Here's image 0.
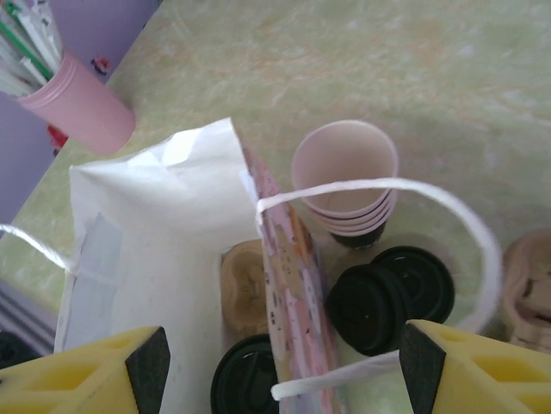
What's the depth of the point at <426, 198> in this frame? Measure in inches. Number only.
16.1

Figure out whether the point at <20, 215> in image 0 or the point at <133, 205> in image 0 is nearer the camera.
point at <133, 205> in image 0

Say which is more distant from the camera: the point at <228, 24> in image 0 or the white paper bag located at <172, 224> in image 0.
point at <228, 24> in image 0

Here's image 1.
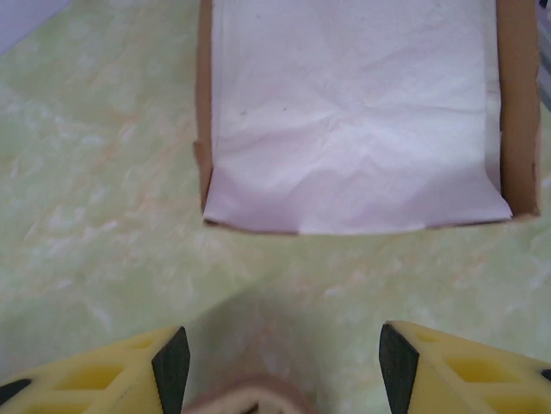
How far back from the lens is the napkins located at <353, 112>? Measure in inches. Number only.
9.7

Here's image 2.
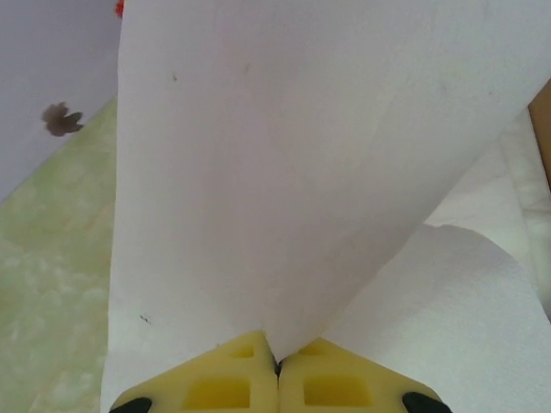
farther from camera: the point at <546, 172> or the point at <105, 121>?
point at <105, 121>

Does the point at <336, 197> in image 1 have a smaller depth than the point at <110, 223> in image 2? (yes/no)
yes

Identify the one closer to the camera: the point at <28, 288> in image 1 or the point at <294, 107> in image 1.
point at <294, 107> in image 1

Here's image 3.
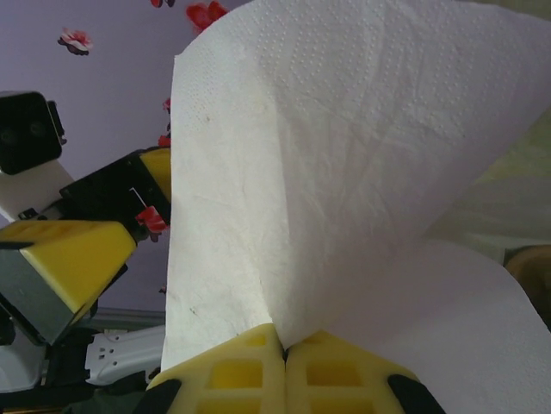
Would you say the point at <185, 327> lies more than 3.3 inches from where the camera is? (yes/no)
yes

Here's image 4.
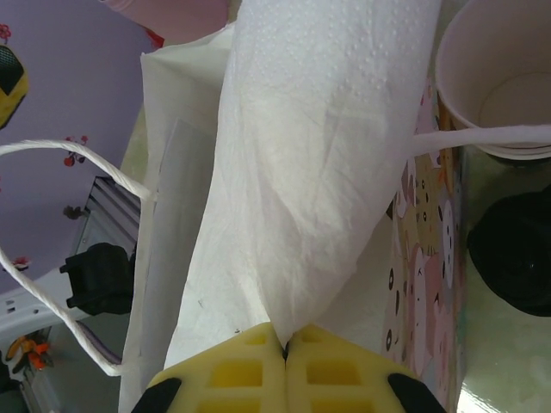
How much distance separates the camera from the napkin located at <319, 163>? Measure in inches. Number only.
3.0

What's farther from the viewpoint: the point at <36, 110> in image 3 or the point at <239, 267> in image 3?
point at <36, 110> in image 3

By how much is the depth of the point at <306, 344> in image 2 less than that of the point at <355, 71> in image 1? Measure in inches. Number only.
6.6

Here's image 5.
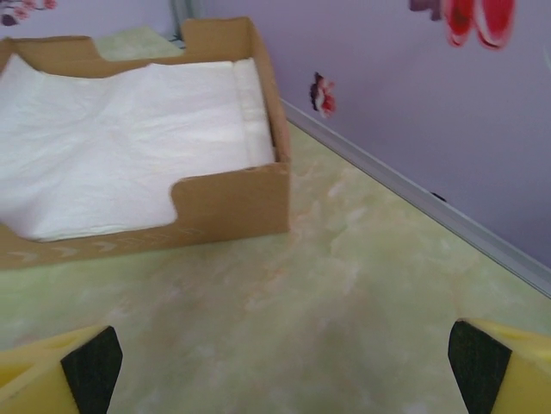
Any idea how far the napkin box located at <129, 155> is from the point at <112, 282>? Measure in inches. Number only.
3.3

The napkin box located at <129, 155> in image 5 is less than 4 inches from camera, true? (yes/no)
no

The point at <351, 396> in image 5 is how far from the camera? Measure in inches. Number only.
5.9

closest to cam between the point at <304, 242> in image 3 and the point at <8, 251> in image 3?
point at <304, 242> in image 3

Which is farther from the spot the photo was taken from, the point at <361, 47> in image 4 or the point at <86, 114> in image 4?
point at <86, 114> in image 4

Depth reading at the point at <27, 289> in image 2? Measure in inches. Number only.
14.1

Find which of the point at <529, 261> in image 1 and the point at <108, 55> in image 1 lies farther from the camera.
point at <108, 55> in image 1

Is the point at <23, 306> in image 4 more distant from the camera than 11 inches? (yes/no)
yes

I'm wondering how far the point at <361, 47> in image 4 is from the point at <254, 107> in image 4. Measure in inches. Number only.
1.1

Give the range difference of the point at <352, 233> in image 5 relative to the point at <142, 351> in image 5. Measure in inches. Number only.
1.9

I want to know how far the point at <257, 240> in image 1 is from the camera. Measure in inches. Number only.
10.9

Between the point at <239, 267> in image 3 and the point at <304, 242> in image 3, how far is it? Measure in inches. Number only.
1.2

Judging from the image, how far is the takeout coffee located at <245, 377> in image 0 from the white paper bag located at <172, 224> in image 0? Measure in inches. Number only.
5.6

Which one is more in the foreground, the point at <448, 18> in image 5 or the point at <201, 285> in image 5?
point at <201, 285> in image 5

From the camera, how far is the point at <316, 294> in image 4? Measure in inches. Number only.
3.1

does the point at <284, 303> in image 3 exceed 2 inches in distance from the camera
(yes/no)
yes

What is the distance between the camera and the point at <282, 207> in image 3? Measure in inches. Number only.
3.4

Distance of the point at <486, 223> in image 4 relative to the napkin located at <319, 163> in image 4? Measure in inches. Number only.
9.4

